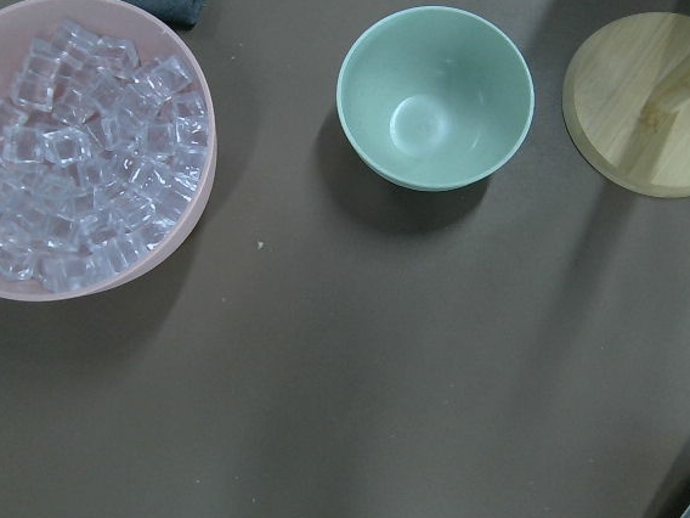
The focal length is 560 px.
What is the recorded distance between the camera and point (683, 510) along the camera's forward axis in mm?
381

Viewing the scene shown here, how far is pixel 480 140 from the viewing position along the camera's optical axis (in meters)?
0.414

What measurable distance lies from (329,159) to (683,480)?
336 mm

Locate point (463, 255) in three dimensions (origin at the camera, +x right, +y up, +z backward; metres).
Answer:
(0.088, 0.002, -0.418)

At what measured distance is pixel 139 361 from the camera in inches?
16.05

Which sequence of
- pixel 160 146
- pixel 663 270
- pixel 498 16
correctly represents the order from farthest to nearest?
pixel 498 16, pixel 663 270, pixel 160 146

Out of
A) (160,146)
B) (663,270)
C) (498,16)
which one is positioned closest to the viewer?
(160,146)

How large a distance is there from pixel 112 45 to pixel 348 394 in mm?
294

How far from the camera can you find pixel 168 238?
32.7cm

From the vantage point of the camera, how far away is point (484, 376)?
1.316ft

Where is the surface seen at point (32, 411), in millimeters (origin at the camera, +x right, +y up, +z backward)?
(-224, -109, -402)

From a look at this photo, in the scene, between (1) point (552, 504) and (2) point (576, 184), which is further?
(2) point (576, 184)

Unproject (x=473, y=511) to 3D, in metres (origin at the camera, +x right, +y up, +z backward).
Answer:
(0.087, -0.171, -0.384)

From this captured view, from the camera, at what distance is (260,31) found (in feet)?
1.505

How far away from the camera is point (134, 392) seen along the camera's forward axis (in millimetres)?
404

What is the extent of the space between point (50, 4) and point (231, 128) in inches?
5.70

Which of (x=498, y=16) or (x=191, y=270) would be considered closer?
(x=191, y=270)

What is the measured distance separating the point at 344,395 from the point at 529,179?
21.3 centimetres

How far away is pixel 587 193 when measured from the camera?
0.426m

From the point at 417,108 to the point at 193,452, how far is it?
0.987 ft

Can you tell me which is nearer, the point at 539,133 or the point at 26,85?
the point at 26,85

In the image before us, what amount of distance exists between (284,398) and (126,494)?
0.126 meters

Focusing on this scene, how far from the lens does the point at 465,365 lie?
40.3 cm
